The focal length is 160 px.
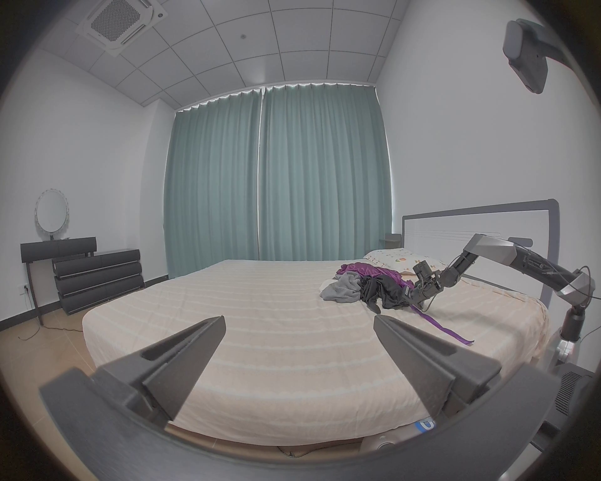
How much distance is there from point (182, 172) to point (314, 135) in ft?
6.567

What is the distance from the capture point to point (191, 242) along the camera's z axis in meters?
2.093

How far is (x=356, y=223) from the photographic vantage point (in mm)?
1943

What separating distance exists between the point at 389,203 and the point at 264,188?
159.0 cm

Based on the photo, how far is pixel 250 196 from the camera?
196.3 cm

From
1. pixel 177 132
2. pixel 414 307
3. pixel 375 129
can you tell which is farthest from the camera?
pixel 177 132

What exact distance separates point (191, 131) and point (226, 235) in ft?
6.026

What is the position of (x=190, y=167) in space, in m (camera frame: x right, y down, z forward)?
(-1.642, -1.092, 2.011)

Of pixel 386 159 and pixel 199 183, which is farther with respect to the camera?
pixel 199 183

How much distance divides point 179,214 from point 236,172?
1.105 m

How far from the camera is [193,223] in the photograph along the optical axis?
2.067 meters

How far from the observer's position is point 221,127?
6.341ft

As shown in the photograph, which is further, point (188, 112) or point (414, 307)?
point (188, 112)

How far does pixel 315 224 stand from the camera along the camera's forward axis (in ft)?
6.396

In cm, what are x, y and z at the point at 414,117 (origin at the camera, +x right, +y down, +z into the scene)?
(111.4, -119.8, 112.6)

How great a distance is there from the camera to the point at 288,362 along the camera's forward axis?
35.0 centimetres

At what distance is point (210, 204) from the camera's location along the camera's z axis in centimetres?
201.7

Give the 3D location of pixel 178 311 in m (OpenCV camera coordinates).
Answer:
(-0.501, 0.295, 0.540)

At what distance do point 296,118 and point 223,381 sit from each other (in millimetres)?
2524

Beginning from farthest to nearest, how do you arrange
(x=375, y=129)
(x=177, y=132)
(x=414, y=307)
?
(x=177, y=132) → (x=375, y=129) → (x=414, y=307)

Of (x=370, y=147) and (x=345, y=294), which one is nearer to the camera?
(x=345, y=294)

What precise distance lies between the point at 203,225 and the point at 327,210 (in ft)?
5.525

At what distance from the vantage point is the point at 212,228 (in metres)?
2.041
